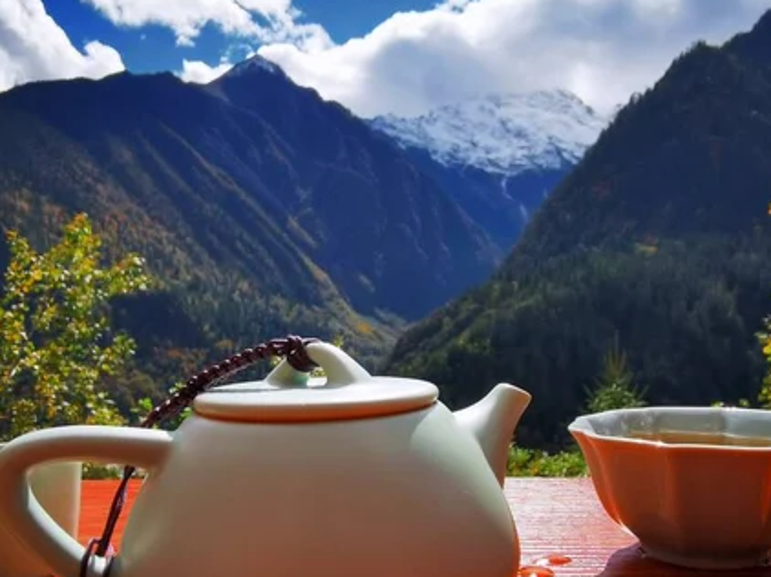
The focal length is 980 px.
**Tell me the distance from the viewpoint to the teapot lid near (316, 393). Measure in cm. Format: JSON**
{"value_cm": 26.8}

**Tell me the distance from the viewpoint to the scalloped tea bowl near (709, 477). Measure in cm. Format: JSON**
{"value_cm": 31.2}

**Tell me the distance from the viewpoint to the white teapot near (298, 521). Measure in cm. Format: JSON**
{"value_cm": 24.4}

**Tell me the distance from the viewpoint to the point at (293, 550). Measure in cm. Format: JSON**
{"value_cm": 24.2}

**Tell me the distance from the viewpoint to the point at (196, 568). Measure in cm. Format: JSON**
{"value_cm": 24.7}

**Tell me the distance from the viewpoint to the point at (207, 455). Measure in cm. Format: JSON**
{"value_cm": 25.7}

